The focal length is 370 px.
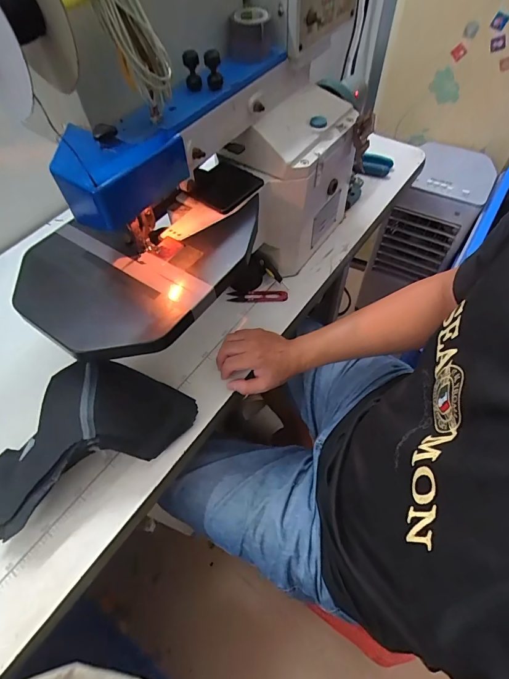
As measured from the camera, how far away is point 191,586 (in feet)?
3.341

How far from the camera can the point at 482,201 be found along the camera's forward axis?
897 mm

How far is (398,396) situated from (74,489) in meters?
0.420

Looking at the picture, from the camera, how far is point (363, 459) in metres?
0.427

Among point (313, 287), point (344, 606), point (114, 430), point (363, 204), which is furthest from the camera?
point (363, 204)

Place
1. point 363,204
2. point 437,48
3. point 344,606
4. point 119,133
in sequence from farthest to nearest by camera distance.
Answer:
point 437,48, point 363,204, point 344,606, point 119,133

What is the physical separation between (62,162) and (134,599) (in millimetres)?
1061

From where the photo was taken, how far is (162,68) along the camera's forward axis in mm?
346

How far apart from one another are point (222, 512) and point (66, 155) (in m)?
0.474

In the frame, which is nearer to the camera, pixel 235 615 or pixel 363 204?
pixel 363 204

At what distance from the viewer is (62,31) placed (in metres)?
0.232

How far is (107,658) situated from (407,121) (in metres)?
1.545

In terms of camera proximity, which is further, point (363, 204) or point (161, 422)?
point (363, 204)

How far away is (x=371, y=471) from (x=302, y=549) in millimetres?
176

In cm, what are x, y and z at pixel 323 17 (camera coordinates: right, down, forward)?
(8.8, -41.2, 47.1)

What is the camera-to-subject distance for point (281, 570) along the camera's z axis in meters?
0.504

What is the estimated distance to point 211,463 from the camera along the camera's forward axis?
570mm

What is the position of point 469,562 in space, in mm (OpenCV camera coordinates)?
(118, 123, 203)

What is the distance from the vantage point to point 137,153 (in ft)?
1.138

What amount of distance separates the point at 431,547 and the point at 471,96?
1049mm

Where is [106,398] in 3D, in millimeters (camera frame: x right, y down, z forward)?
(-171, 69, 424)

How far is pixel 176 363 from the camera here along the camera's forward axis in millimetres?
557

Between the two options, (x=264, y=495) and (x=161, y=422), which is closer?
(x=161, y=422)
